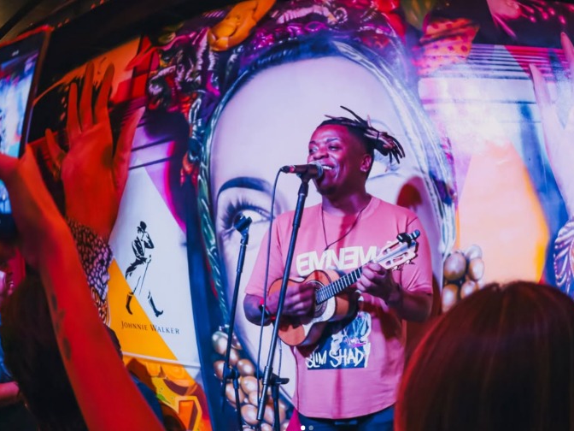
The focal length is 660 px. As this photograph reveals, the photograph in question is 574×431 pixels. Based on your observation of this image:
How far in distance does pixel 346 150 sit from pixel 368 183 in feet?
0.61

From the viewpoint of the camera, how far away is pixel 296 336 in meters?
3.00

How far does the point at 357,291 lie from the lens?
9.49 feet

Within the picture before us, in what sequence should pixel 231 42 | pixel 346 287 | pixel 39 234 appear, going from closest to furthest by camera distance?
pixel 39 234 → pixel 346 287 → pixel 231 42

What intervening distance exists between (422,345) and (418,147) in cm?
207

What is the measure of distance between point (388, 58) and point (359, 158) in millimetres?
483

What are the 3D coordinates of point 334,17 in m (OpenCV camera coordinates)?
(0.23, -0.95, 3.18)

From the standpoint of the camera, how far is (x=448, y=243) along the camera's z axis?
2.91m

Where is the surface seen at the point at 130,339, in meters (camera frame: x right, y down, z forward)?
(-0.86, 0.68, 3.65)

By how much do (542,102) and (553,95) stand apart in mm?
75

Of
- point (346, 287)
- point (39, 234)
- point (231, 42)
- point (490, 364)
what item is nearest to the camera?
point (490, 364)

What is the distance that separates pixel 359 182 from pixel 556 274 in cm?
96

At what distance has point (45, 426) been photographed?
1.74 metres

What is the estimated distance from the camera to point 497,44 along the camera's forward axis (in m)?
3.03

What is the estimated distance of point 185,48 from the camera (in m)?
3.55

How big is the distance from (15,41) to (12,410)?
7.59 feet

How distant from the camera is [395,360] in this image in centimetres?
289

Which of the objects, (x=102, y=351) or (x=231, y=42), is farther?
(x=231, y=42)

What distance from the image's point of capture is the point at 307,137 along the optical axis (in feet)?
10.4

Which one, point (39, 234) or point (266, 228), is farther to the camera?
point (266, 228)

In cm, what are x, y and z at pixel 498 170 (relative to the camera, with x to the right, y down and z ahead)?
(94, -20, 293)

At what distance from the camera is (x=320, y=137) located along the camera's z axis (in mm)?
3120
